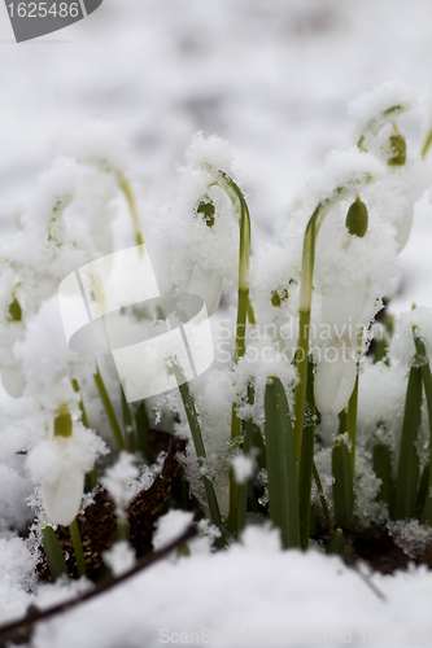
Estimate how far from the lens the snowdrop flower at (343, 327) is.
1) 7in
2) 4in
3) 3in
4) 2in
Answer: 2
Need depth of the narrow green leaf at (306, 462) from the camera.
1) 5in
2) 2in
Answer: 1
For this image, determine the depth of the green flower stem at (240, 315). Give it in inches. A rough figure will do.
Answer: 5in
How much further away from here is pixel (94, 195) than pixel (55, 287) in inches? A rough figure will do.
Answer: 1in
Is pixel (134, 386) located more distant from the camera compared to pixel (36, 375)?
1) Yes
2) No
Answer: 1
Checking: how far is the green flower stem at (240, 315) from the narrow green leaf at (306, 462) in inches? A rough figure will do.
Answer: 1in
